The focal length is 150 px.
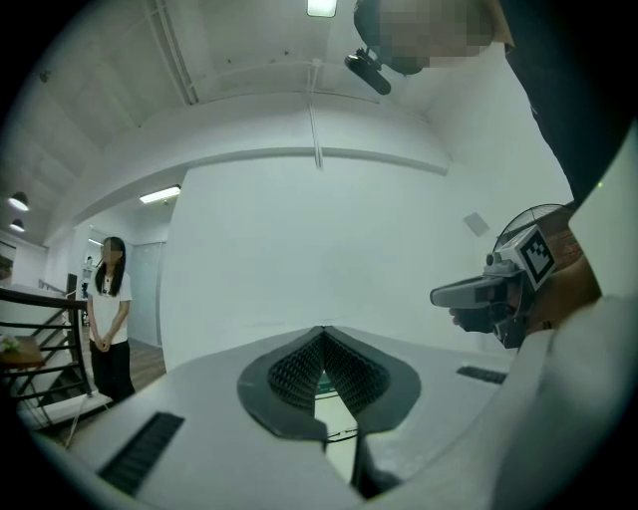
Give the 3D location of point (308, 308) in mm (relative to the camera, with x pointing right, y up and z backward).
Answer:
(-61, -275, -726)

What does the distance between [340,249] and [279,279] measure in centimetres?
36.1

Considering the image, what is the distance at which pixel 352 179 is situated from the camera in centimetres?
95.3

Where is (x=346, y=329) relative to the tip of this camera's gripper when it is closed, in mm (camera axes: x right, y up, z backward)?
(121, -328, -595)

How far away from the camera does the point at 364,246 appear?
2.752 ft

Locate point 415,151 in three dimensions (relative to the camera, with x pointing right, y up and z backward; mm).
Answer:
(835, 901, -1052)

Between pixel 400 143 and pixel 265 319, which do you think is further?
pixel 400 143

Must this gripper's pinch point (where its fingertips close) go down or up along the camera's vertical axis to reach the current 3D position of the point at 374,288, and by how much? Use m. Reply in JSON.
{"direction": "down", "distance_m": 0.137}

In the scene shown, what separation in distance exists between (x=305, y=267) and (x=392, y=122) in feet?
5.466

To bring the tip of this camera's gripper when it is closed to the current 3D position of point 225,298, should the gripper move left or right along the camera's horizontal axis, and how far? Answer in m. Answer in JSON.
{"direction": "left", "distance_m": 0.501}

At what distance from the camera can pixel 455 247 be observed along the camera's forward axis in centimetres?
91.9

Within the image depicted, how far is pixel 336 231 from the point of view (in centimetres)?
84.3

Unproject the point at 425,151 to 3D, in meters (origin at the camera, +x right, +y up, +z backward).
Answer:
(0.974, 0.952, -1.078)

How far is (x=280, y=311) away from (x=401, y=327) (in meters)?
0.665

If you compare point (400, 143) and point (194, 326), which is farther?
point (400, 143)

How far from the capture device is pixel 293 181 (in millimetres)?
899

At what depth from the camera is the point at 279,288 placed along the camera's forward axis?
736 millimetres

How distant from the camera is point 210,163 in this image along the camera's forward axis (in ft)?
2.882

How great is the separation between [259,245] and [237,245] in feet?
0.415

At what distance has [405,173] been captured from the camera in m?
1.036

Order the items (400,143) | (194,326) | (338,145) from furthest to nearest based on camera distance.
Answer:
(400,143) → (338,145) → (194,326)

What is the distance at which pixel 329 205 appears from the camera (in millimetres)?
882

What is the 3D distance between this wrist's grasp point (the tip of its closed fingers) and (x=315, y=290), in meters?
0.657

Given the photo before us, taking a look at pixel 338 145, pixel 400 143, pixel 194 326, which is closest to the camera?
pixel 194 326

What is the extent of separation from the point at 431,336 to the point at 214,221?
4.886ft

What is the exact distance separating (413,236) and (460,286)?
2.854 feet

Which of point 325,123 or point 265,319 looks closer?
point 265,319
